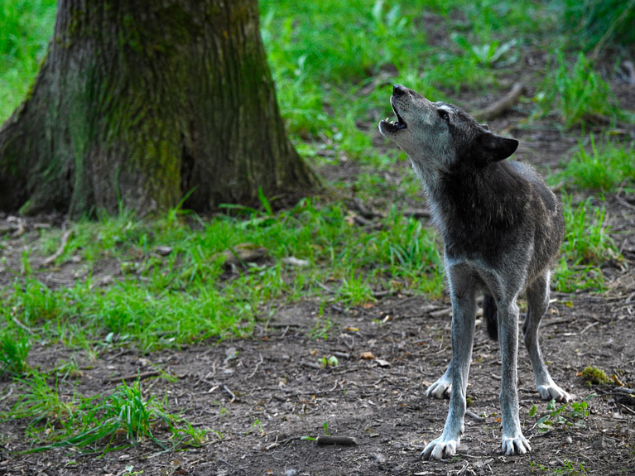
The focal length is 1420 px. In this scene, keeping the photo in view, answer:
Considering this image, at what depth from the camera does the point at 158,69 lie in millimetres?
12715

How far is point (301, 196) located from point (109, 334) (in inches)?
162

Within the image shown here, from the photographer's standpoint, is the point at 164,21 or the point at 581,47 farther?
the point at 581,47

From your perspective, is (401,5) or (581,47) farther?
(401,5)

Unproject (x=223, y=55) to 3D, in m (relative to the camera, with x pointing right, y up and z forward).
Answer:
(-0.87, 1.67, 13.07)

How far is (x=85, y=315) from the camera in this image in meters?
10.7

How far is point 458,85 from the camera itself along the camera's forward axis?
18.9 metres

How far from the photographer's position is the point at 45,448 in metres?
7.87

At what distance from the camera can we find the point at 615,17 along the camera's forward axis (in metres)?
18.8

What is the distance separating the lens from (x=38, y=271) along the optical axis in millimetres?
12194

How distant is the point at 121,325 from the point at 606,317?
352 cm

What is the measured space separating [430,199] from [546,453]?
1637 millimetres

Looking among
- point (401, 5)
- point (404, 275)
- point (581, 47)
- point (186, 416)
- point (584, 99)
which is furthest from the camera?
point (401, 5)

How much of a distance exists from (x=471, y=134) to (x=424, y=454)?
5.54ft

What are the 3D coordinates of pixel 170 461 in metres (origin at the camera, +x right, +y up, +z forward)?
(-0.79, -1.20, 7.63)

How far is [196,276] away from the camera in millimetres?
11596

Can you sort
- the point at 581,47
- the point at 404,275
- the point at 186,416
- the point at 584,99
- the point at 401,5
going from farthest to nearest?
1. the point at 401,5
2. the point at 581,47
3. the point at 584,99
4. the point at 404,275
5. the point at 186,416

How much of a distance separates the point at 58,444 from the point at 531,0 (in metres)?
17.2

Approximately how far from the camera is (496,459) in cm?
705

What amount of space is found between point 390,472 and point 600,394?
190 cm

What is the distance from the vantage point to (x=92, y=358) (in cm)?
984

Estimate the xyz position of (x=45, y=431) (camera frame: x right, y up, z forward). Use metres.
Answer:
(-1.59, -1.13, 8.32)
